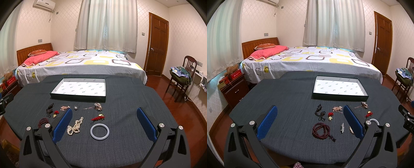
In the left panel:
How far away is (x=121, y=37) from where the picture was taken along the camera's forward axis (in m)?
1.67

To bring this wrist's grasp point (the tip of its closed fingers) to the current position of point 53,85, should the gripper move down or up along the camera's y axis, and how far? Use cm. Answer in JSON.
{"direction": "up", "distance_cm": 4.6}

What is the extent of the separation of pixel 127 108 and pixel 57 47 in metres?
2.49

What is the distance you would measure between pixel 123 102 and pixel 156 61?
2.38m

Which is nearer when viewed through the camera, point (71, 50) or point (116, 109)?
point (116, 109)

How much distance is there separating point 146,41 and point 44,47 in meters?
2.85

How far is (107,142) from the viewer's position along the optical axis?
220 millimetres

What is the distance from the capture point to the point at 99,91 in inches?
18.83

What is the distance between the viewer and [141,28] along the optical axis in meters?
1.55

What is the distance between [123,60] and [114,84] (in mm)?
571

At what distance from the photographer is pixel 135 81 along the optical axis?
642 millimetres

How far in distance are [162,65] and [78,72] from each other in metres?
2.61

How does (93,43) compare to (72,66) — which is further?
(93,43)

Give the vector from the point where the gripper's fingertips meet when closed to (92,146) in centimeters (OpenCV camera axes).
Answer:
(-4.0, 15.8, 7.6)

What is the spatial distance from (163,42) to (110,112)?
268.4 cm

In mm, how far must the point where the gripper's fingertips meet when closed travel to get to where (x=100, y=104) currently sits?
260

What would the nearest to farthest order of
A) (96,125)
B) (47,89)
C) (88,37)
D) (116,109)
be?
1. (96,125)
2. (116,109)
3. (47,89)
4. (88,37)

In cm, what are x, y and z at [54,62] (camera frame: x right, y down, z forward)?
(-68.1, -33.0, 89.1)

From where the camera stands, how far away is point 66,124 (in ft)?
0.28

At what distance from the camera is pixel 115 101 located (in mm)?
409

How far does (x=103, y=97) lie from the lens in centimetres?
39.4

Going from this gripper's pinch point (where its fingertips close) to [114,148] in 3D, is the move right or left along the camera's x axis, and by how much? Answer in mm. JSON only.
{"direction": "right", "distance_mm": 32}

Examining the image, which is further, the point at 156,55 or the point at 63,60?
the point at 156,55

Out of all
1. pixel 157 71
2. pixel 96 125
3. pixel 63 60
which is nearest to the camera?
pixel 96 125

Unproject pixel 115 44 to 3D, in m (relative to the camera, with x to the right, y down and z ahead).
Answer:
(0.289, -1.057, 1.792)

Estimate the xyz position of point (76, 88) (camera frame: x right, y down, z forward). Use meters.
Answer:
(-0.182, 0.013, 0.489)

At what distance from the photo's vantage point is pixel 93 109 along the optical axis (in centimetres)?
35.4
